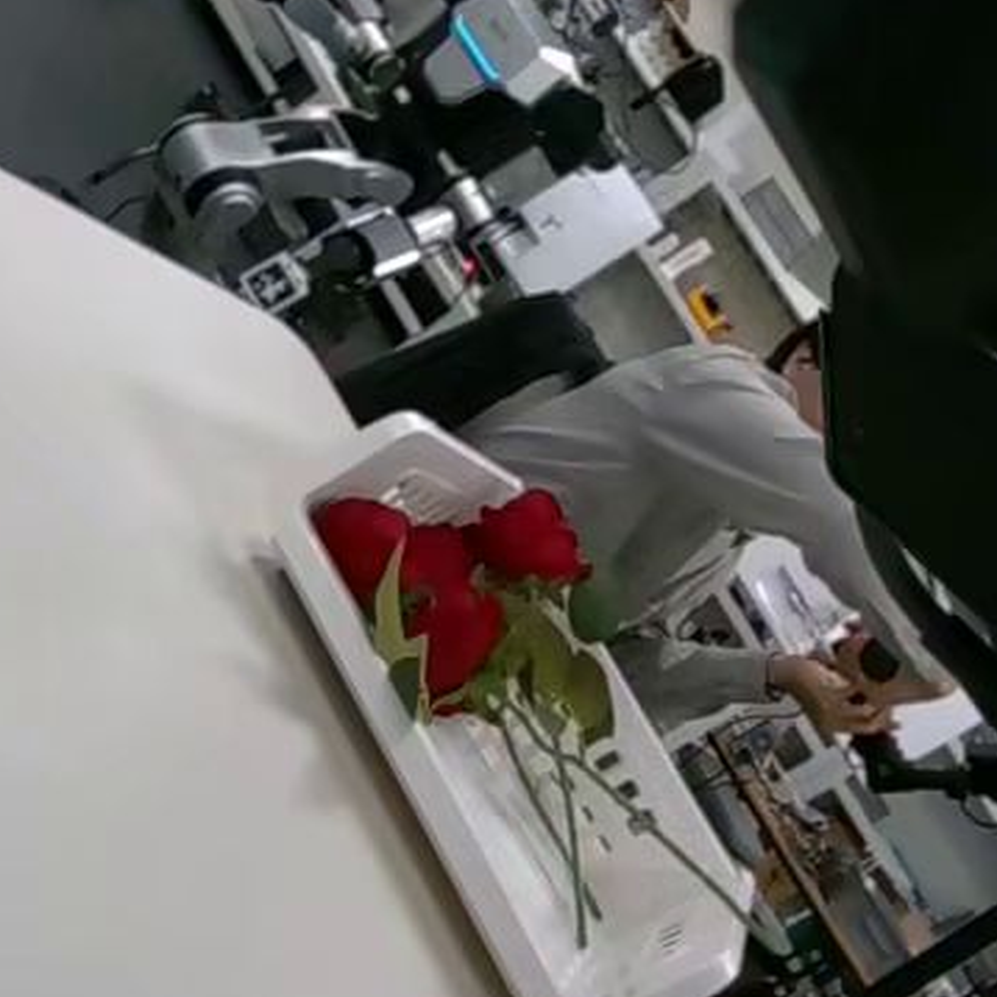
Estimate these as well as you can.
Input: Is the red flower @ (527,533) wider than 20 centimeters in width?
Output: no
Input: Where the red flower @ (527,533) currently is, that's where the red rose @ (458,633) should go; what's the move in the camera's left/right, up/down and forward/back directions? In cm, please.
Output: right 3.8 centimeters, then up 6.4 centimeters, then forward 9.2 centimeters
